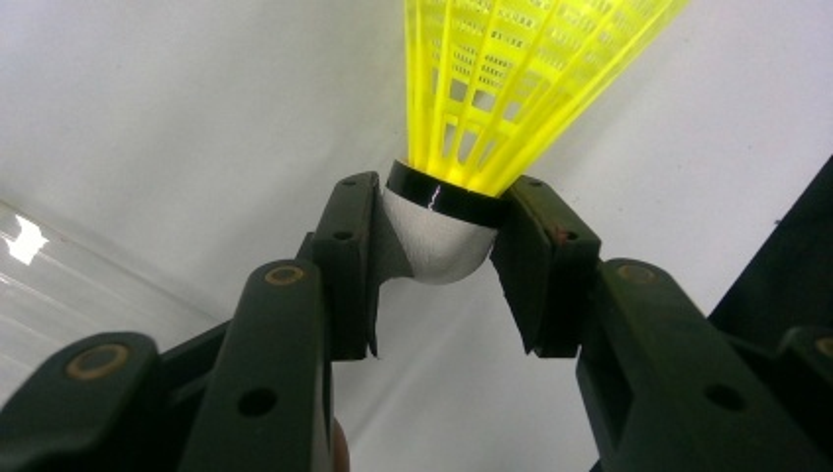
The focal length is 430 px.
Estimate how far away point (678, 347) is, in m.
0.060
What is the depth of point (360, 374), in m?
0.140
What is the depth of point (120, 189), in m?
0.118
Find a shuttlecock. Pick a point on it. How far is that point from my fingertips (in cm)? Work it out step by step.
Where the fingertips would meet: pixel (435, 217), depth ≈ 10.8 cm
Shuttlecock: pixel (515, 59), depth ≈ 8.1 cm
Forward = object depth − fingertip depth = 8.1 − 10.8 = -2.7 cm
Right of the fingertips ≈ 1.4 cm
Down from the fingertips ≈ -2.9 cm
Straight-line distance = √(forward² + right² + down²) = √((-2.7)² + 1.4² + (-2.9)²) = 4.2 cm
